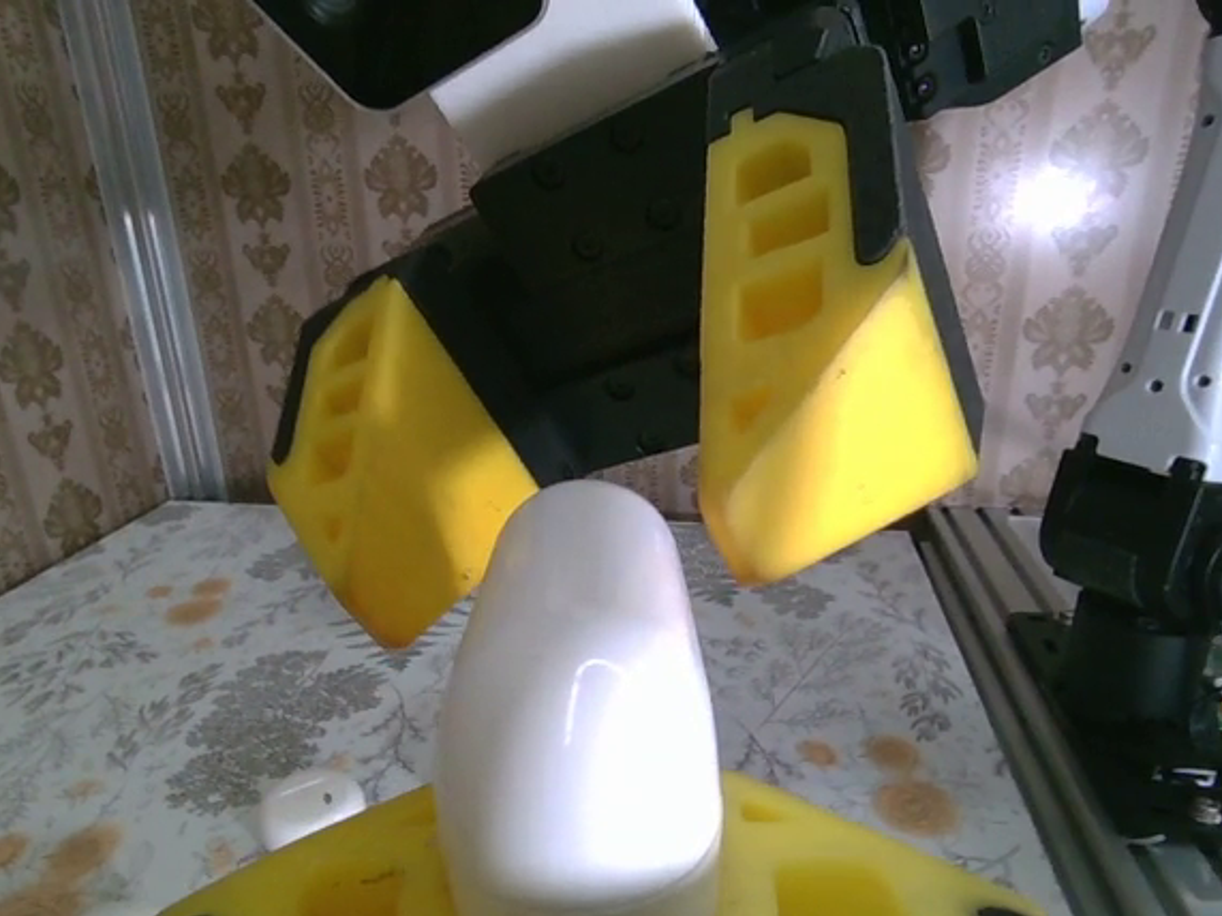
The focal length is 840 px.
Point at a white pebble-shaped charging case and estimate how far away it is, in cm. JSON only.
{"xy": [578, 728], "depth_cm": 5.7}
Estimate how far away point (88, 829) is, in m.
0.402
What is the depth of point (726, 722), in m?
0.465
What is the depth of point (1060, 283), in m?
0.668
